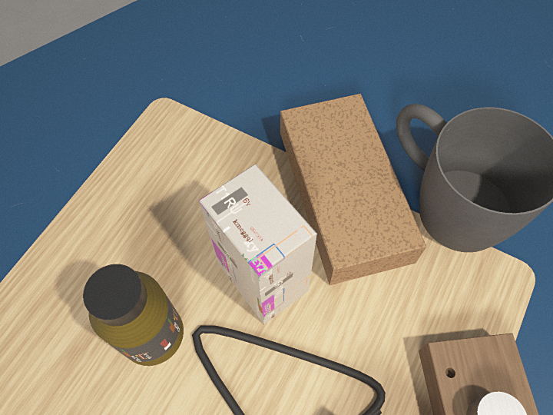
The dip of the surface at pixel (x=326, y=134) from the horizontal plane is 0 deg.
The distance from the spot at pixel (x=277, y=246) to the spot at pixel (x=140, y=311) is 3 inches.
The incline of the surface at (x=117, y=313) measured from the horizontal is 1 deg.
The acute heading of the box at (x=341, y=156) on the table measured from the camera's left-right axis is 75 deg.
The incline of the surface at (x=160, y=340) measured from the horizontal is 90 deg.
